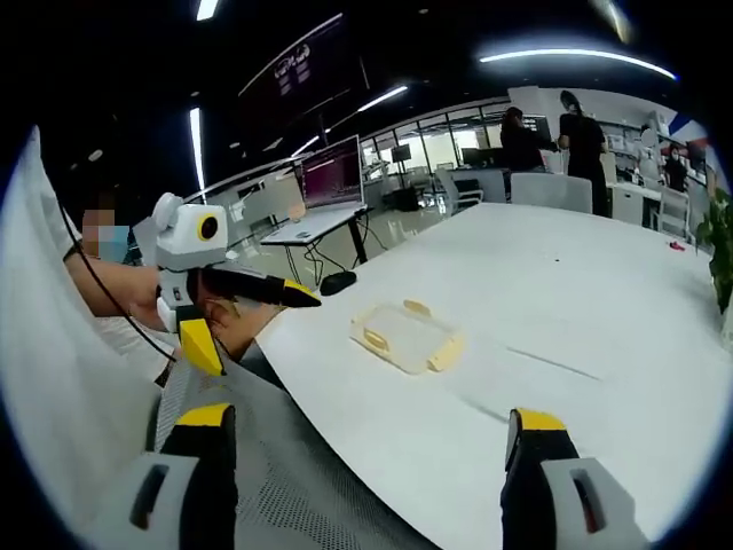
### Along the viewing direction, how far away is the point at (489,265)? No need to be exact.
52cm from the camera.

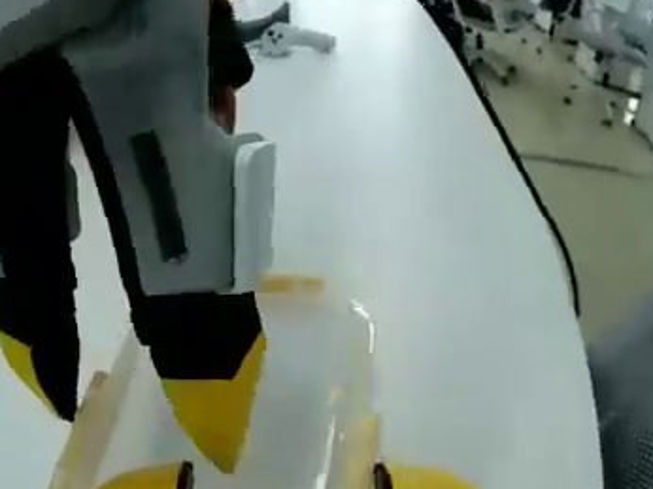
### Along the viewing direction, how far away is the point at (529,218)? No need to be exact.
31cm from the camera.

